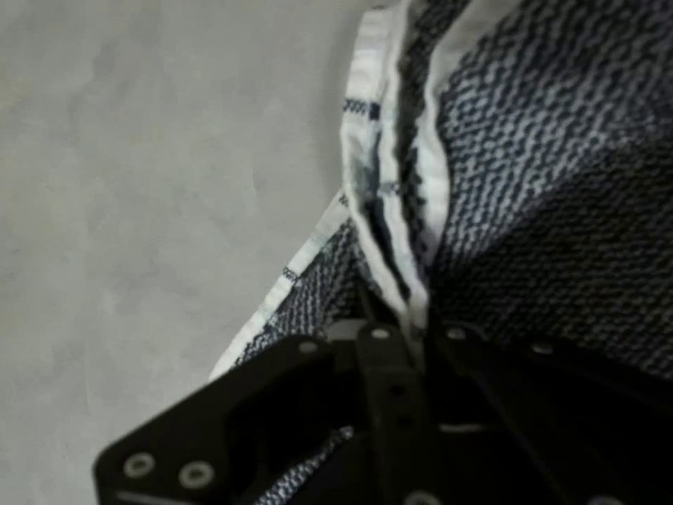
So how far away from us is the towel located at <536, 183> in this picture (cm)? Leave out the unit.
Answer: 15.0
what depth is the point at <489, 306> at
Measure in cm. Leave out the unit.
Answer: 15.8
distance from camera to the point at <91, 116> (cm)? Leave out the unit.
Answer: 25.3
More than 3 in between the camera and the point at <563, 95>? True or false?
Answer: True
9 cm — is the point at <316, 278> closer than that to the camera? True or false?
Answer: False
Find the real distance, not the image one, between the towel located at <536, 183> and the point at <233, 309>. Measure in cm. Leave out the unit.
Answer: 14.1
